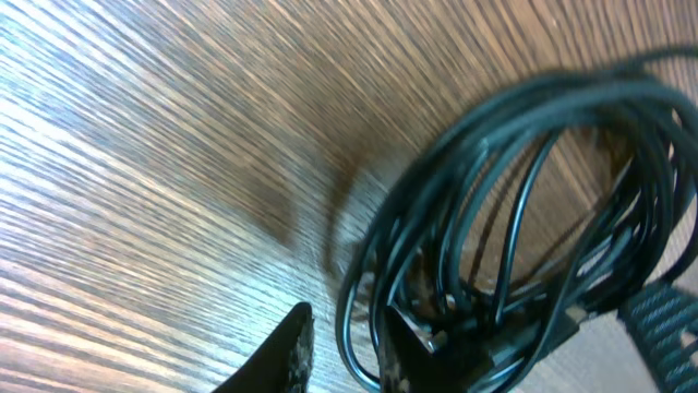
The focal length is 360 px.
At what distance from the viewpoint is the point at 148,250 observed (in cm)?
9.3

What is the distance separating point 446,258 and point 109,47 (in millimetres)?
107

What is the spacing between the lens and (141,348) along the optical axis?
0.107 m

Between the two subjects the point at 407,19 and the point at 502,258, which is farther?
the point at 502,258

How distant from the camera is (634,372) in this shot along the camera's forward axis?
0.784 ft

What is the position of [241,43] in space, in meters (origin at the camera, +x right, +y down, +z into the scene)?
(-0.024, -0.034, 0.077)

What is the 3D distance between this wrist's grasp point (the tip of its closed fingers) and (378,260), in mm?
25

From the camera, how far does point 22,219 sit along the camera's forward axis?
0.080m

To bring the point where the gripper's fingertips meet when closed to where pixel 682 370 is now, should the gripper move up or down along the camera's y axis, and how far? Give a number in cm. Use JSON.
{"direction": "down", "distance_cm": 1.9}

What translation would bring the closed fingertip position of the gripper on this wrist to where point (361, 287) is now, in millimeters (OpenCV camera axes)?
(5, -3, 25)

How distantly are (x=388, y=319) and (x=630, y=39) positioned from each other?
112 mm

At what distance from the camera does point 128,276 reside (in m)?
0.094

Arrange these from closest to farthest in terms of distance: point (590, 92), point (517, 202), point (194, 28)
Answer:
point (194, 28) < point (590, 92) < point (517, 202)

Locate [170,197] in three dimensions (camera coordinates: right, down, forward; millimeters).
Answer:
(-45, 0, 88)

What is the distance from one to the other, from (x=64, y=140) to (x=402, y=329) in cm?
8.4

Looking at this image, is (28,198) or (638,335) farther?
(638,335)

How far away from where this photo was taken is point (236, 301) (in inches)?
4.29

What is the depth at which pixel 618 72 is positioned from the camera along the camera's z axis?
110 mm

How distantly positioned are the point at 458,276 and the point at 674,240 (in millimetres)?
131

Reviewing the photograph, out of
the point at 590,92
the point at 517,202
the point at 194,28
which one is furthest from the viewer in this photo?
the point at 517,202

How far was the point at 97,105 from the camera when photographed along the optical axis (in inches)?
2.92

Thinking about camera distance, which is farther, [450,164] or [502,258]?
[502,258]

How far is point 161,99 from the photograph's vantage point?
0.077 metres

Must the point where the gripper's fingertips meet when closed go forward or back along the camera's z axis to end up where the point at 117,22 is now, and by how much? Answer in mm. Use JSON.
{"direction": "back", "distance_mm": 27}

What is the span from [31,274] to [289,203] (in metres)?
0.065

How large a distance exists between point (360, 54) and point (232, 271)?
7.0cm

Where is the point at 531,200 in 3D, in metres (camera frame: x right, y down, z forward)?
(0.066, 0.001, 0.128)
